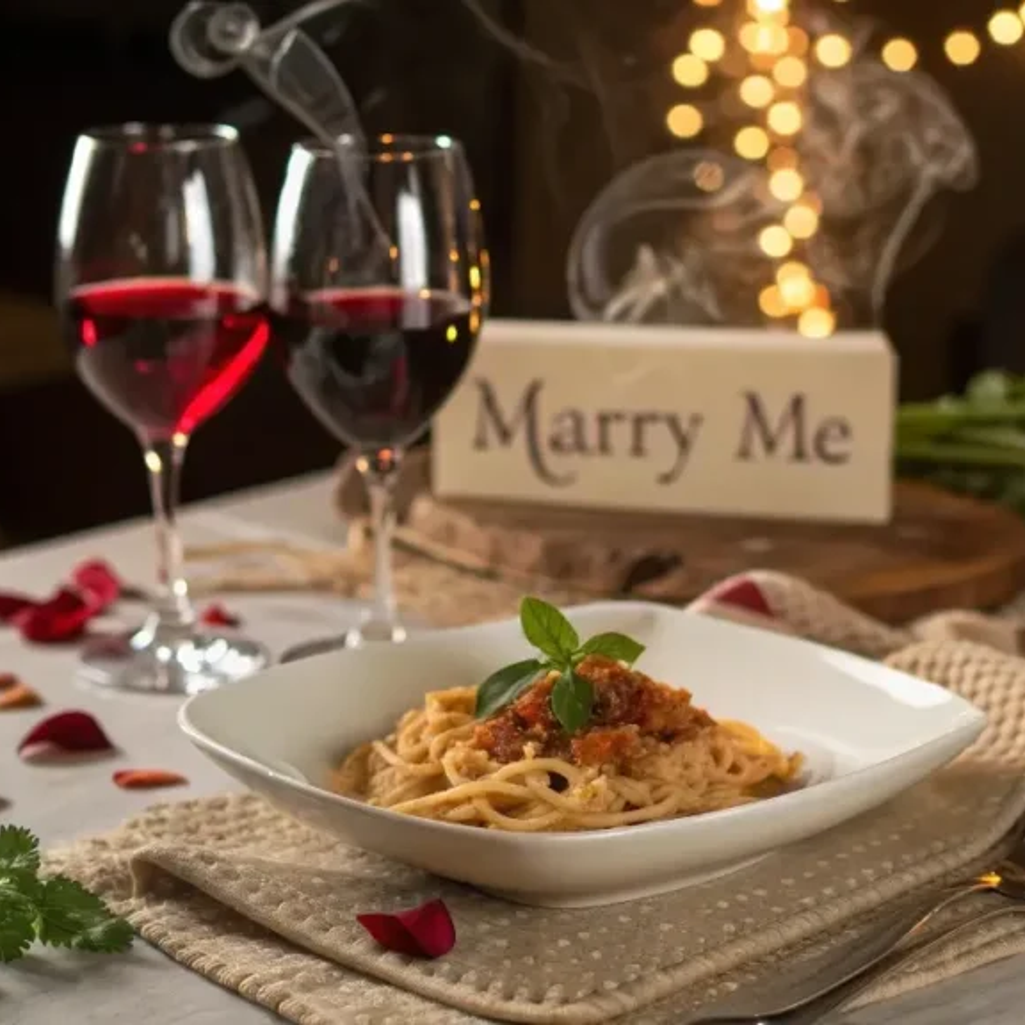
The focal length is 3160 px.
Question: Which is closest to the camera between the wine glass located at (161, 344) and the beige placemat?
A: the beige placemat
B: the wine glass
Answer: A

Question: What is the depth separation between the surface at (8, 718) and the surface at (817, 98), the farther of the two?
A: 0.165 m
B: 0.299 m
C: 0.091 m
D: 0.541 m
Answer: B

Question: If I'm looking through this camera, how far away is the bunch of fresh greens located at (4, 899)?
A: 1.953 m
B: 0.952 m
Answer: B

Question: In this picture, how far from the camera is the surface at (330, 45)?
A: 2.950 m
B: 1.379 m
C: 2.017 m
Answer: B

